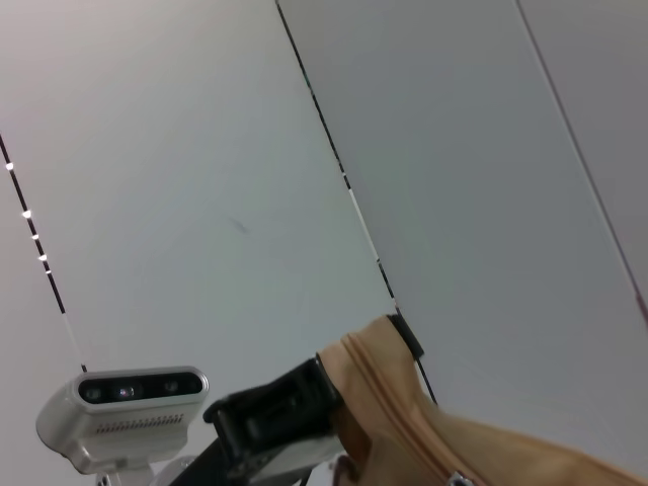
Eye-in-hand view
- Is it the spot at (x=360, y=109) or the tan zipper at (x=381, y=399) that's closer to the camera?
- the tan zipper at (x=381, y=399)
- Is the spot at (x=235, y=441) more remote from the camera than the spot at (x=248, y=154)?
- no
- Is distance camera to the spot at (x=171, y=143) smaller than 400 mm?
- no
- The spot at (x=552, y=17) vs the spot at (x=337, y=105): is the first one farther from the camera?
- no
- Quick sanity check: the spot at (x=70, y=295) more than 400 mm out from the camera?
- yes
